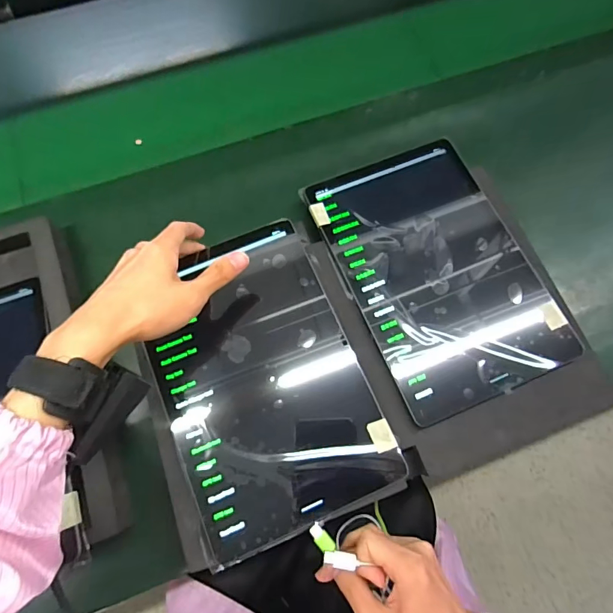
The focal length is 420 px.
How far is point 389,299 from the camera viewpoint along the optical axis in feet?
1.269

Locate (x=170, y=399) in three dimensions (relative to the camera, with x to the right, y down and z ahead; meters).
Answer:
(-0.115, 0.079, 0.356)

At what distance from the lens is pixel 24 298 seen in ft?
1.311

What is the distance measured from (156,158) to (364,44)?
0.920 ft

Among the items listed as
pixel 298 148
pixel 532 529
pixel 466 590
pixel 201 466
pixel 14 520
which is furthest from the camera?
pixel 532 529

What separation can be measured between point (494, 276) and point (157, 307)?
29.5 centimetres

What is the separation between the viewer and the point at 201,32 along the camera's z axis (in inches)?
24.34

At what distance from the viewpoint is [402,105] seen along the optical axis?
0.491 m

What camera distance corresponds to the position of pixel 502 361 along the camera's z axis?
0.365m

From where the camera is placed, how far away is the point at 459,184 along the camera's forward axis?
426mm

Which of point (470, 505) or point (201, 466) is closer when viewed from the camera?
point (201, 466)

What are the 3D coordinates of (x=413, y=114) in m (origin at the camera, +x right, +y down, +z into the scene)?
(0.124, -0.223, 0.489)

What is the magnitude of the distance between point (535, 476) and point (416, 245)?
0.941 m

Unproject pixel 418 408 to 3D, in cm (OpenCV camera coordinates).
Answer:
(9.5, 8.6, 35.5)

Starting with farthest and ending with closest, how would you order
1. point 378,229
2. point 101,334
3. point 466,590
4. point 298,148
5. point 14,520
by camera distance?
point 466,590 > point 298,148 > point 378,229 > point 101,334 > point 14,520

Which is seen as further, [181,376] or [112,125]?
[112,125]

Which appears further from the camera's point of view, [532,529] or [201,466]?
[532,529]

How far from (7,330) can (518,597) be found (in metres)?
1.155

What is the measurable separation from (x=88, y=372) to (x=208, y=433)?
0.414 feet

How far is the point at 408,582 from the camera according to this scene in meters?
0.291

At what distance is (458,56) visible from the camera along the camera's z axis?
1.633ft

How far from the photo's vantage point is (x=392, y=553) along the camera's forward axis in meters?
0.301

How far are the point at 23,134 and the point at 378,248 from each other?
427 mm
